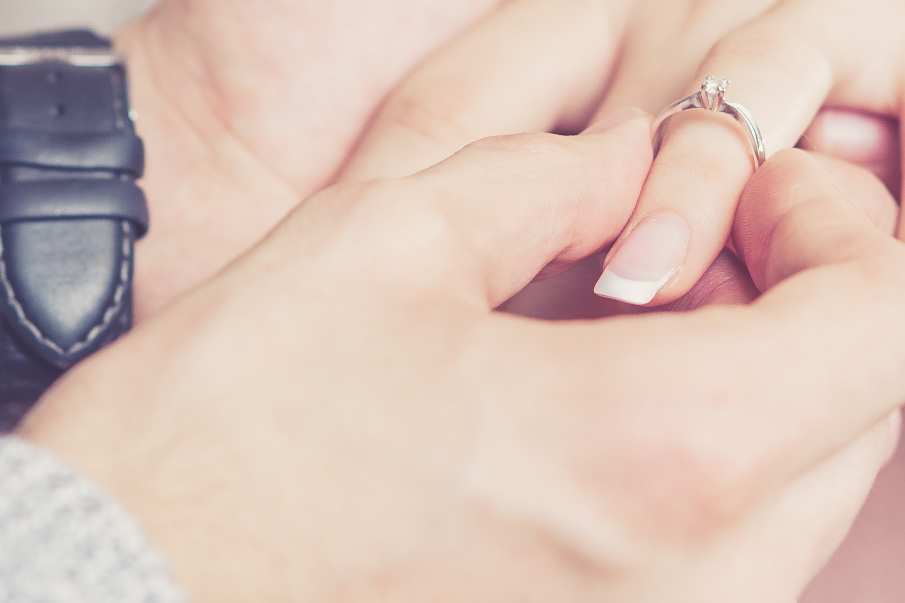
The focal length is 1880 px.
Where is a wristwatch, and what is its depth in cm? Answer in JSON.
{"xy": [50, 212], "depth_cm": 29.6}
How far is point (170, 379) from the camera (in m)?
0.22
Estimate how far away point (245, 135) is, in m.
0.33
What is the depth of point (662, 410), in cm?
20.8
